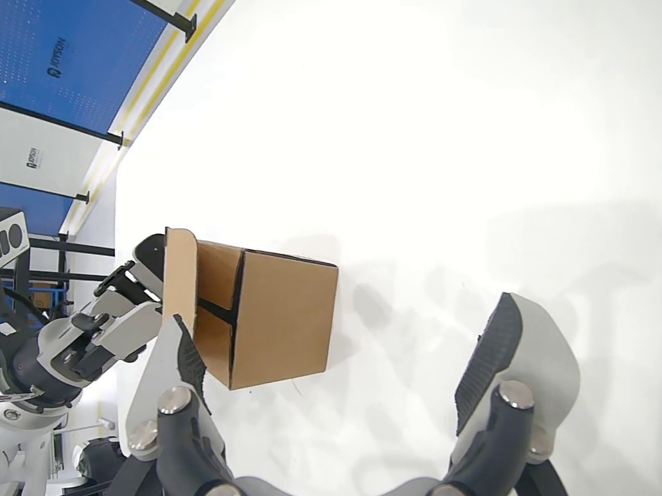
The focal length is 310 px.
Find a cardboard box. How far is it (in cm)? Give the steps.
Position in the image: (257, 313)
Edges: (234, 388), (253, 250)
Size in pixels = sqrt((253 - 234)**2 + (388 - 250)**2) = 139 px
Real size ~ 8.2 cm
Depth = focal length * real size / size in pixels = 310 * 8.2 / 139 = 18.3 cm
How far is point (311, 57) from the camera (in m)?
0.27
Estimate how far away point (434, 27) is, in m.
0.19
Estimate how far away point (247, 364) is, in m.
0.19
